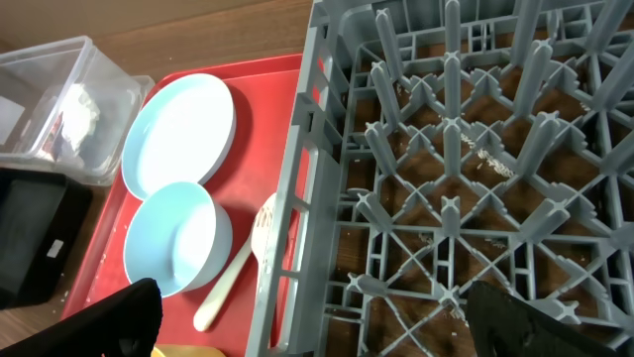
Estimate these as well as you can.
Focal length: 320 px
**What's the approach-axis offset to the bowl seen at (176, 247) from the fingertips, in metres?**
It's 0.221 m.

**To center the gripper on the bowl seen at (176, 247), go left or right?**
My answer: left.

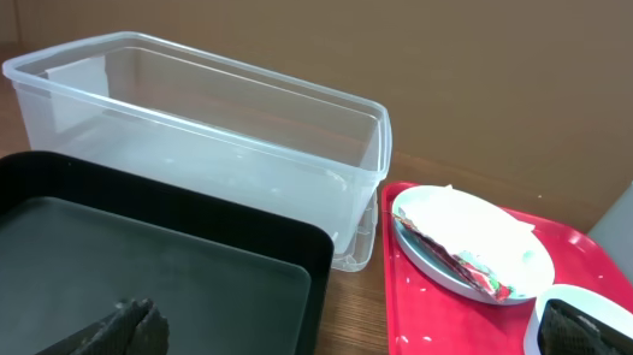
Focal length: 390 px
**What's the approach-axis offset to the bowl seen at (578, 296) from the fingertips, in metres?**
It's 0.195 m.

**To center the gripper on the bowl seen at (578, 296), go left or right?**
My answer: right.

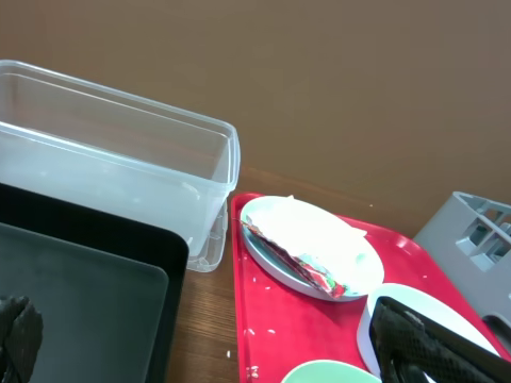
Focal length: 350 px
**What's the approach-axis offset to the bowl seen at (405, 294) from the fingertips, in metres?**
It's 0.194 m.

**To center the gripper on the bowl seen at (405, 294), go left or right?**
My answer: right.

